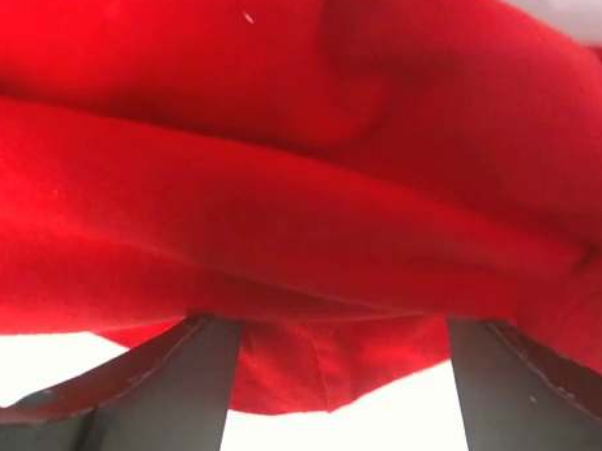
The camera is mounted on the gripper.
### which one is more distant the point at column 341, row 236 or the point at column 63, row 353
The point at column 63, row 353.

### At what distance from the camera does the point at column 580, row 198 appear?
13.0 centimeters.

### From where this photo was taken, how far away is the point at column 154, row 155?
12.0 centimeters.

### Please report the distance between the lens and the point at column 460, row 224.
13.1 centimeters.

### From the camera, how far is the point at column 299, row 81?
12.1 centimeters.

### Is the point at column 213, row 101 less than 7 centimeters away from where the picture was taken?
No.

